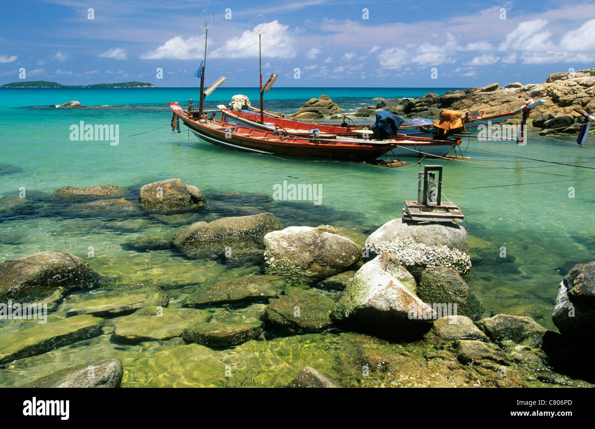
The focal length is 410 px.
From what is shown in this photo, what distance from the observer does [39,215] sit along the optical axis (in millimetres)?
10328

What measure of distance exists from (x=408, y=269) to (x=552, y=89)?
33.0 metres

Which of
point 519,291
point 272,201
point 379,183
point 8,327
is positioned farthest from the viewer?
point 379,183

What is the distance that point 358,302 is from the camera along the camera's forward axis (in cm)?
521

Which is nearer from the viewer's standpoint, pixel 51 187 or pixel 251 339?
pixel 251 339

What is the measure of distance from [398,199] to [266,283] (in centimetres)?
741

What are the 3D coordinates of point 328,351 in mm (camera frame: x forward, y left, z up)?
(4934, -375, -1660)

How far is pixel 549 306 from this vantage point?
6141mm

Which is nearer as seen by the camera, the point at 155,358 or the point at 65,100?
the point at 155,358

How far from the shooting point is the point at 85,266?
691 cm

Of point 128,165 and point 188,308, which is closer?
point 188,308

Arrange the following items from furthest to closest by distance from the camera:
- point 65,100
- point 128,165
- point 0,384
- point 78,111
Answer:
point 65,100
point 78,111
point 128,165
point 0,384

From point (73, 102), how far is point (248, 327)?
6168cm

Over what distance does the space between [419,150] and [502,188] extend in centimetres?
500

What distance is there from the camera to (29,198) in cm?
1212

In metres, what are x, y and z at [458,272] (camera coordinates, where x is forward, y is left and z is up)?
(6.98, -2.76, -0.99)

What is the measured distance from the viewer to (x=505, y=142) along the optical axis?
27.7 meters

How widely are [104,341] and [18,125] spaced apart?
36.7m

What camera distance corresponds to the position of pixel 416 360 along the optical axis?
15.3 feet

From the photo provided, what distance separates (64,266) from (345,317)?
15.2 feet

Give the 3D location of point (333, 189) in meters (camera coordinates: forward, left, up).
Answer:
(14.09, -1.26, 0.87)

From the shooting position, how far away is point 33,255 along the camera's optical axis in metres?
6.64

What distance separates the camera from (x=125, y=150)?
2233cm
